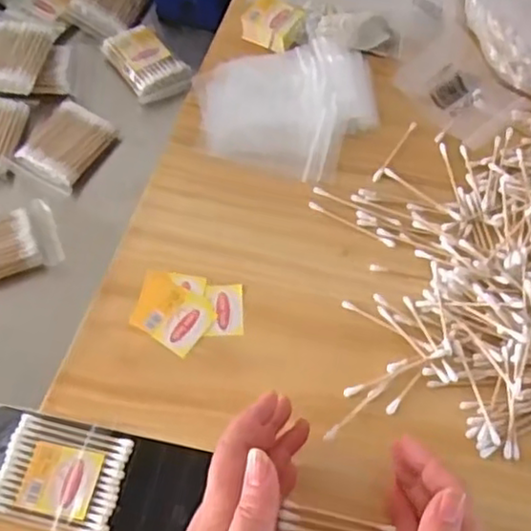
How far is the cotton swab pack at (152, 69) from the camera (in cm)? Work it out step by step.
Opposite edges: (123, 30), (173, 95)
Actual span ≈ 7.7 cm
Span in the image = √((173 − 123)² + (95 − 30)²) = 82 px
Focal length ≈ 670 px
Depth = focal length × actual span / span in the image = 670 × 7.7 / 82 = 62.9 cm
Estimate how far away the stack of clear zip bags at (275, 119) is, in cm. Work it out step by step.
Opposite edges: (200, 109), (377, 109)
Actual span ≈ 14.7 cm
Span in the image = 377 − 200 = 177 px
Depth = focal length × actual span / span in the image = 670 × 14.7 / 177 = 55.6 cm
